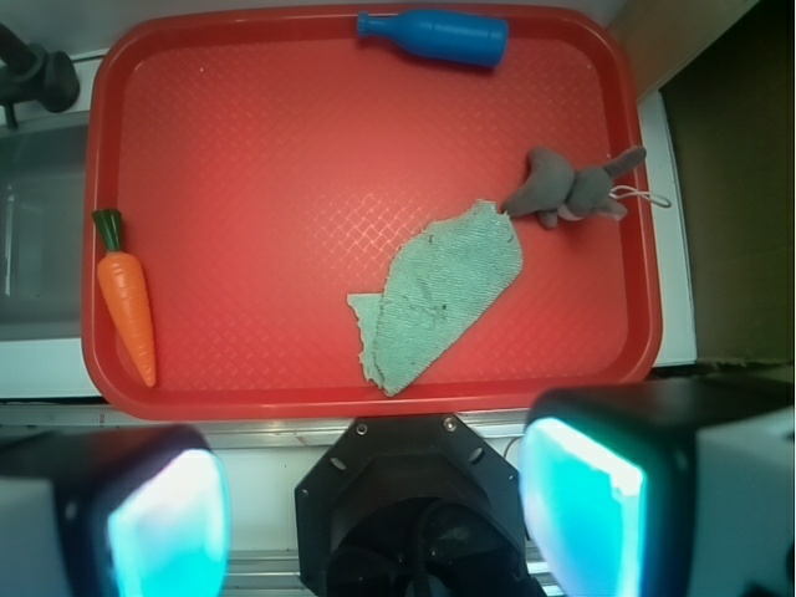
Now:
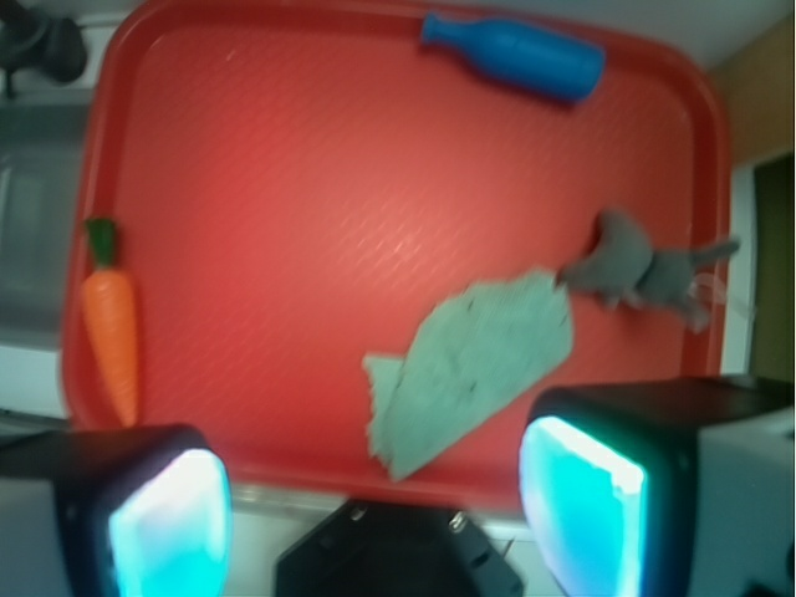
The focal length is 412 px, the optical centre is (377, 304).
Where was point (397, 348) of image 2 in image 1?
[375, 285]
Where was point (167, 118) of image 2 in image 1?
[155, 125]
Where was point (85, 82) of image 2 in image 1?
[79, 107]
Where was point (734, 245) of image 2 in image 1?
[642, 152]
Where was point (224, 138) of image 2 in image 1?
[206, 134]
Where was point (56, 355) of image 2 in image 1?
[78, 337]
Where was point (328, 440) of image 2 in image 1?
[328, 374]
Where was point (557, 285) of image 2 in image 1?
[501, 212]
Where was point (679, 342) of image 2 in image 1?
[616, 249]
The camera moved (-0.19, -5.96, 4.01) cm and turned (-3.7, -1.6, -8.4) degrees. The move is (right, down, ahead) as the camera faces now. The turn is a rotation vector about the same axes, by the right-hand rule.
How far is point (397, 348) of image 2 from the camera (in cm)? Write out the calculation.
Same point in image 1: (375, 285)
Lens distortion: small
Without the rotation = (375, 285) rotated by (3.7, 1.6, 8.4) degrees = (391, 259)
Parallax in y = 259 - 348 = -89 px
Pixels from centre = 259 - 304 = -45 px
Depth = (focal length · move down - pixels from centre · move ahead) / parallax = (412 · (-5.96) - (-45) · 4.01) / (-89) = (-2455.52 - (-180.45)) / (-89) = -2275.07 / (-89) = 25.6 cm
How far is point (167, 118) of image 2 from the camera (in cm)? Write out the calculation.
Same point in image 1: (155, 125)
Lens distortion: too large to triangulate
Estimated depth ≈ 25.9 cm
